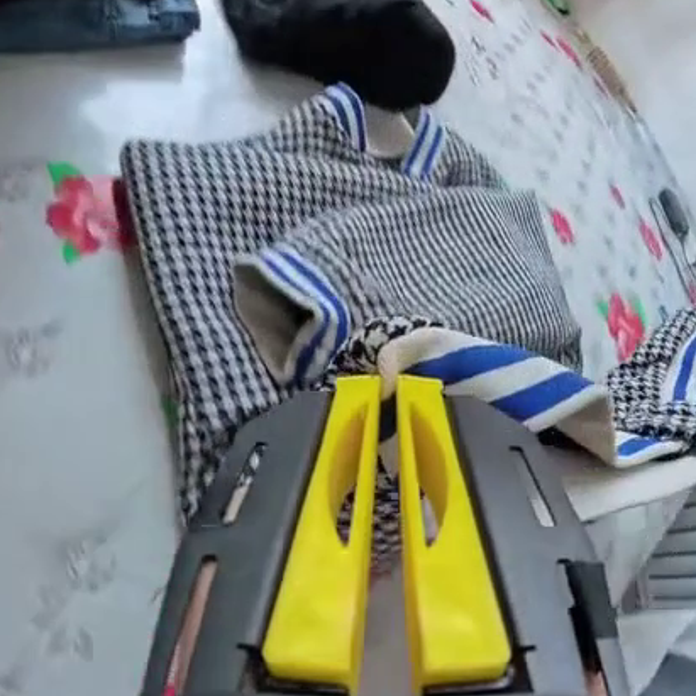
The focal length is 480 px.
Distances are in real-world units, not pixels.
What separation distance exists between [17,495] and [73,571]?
2.96 inches

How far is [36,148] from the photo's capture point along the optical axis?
0.391 meters

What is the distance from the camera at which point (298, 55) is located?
563 millimetres

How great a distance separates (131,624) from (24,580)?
0.094 metres

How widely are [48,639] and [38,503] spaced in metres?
0.109

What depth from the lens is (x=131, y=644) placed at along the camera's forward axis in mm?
328

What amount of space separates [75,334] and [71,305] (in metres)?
0.026

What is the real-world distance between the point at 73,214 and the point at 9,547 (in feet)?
0.962

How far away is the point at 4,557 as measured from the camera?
0.301 meters

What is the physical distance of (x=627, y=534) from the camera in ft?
2.282

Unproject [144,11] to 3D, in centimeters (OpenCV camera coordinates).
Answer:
(-23.7, -37.8, 44.1)

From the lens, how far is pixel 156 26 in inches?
17.88

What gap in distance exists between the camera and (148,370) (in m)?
0.413

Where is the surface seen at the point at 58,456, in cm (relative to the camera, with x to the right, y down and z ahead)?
(-24.0, 8.4, 35.0)

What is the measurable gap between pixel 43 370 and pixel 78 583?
0.581 ft

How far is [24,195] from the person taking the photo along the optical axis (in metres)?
0.379

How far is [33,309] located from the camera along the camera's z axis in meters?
0.372

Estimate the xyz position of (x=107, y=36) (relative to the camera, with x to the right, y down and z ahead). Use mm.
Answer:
(-269, -339, 428)
